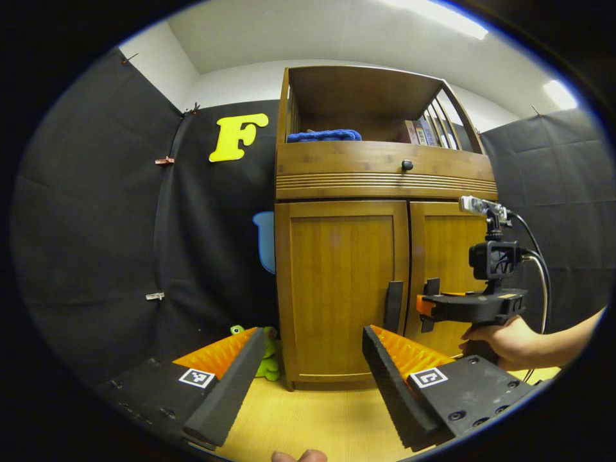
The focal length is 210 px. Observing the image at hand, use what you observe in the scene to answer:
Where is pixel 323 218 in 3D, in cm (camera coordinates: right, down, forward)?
(3.1, -2.9, 41.6)

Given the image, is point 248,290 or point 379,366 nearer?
point 379,366

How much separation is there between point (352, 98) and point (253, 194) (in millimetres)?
639

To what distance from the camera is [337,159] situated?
0.417m

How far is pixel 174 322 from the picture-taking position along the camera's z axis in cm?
76.3

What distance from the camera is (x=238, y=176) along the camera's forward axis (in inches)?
34.16

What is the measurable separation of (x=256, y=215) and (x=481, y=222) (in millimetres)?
808

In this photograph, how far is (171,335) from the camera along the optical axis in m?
0.727

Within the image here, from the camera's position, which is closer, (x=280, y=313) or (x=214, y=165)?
(x=280, y=313)

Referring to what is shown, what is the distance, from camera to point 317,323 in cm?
40.9

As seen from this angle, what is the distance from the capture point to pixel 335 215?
1.351ft

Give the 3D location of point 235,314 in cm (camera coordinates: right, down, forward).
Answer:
(-34.1, 44.0, 84.9)

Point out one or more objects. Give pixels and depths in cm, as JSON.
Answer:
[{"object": "green frog toy", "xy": [269, 359], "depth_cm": 52.1}]

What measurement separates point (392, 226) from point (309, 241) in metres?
0.177

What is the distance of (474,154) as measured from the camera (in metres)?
0.369

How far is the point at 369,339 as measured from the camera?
12.1cm

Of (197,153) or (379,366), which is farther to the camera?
(197,153)

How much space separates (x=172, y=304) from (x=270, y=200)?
74.1 centimetres
